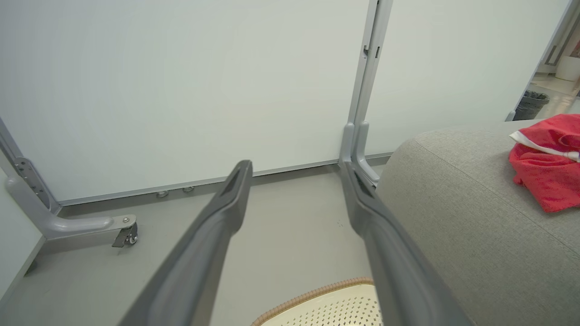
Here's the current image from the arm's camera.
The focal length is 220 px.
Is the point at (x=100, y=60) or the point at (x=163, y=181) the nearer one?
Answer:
the point at (x=100, y=60)
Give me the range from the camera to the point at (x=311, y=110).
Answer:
73.8 cm
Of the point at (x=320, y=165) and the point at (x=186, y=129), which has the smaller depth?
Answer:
the point at (x=186, y=129)
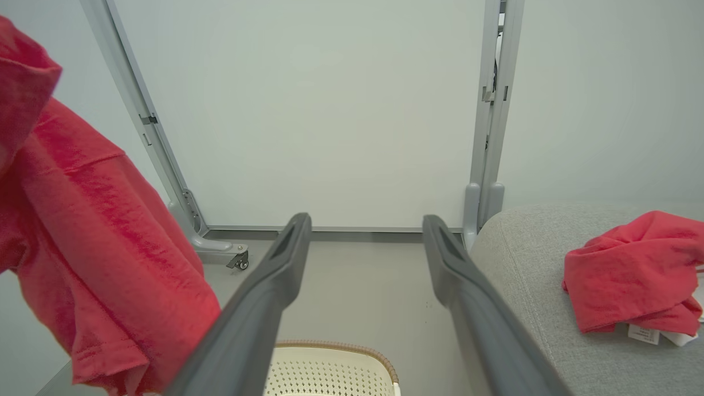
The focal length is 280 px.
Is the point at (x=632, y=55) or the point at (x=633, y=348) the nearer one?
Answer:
the point at (x=633, y=348)
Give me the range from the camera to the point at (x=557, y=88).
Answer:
65.1 cm
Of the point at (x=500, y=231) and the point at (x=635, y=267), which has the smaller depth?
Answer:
the point at (x=635, y=267)
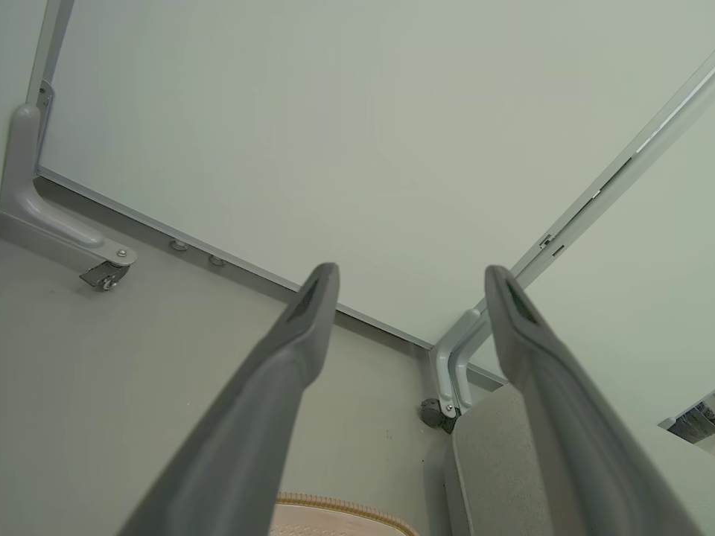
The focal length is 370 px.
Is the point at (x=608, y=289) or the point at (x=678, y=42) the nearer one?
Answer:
the point at (x=678, y=42)
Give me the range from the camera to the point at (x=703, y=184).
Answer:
71.9 cm
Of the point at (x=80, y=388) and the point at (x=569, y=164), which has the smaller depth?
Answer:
the point at (x=80, y=388)
